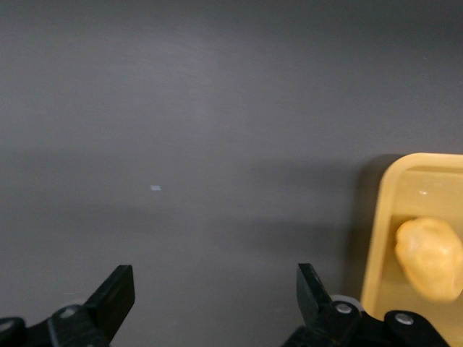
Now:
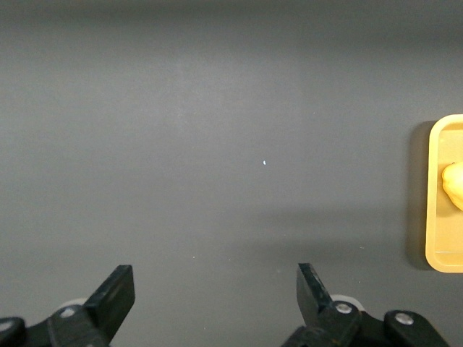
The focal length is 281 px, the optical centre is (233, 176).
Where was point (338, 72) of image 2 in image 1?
[264, 67]
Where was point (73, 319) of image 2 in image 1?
on the gripper
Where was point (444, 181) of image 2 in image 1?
[397, 242]
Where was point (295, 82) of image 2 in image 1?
[201, 77]
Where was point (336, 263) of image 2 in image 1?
[245, 323]
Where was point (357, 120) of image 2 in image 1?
[286, 140]
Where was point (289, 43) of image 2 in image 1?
[194, 15]
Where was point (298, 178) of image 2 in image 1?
[200, 212]
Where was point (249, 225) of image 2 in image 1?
[136, 264]
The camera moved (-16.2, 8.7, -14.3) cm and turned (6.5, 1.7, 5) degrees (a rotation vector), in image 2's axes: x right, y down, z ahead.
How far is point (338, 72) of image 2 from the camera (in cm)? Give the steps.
In image 1: (264, 67)
Lens distortion: small
Without the rotation = (264, 67) rotated by (-6.5, -1.7, -5) degrees = (247, 101)
Shift in x = 247 - 338 = -91 px
Pixels from centre = 247 - 233 = 14 px
Depth = (focal length * move right - pixels from centre * move ahead) / shift = (281 * (-16.2) - 14 * (-14.3)) / (-91) = (-4552.2 - (-200.2)) / (-91) = -4352 / (-91) = 47.8 cm
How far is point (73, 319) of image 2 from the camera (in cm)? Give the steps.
In image 1: it moves with the camera, so can't triangulate
Depth: about 10.0 cm
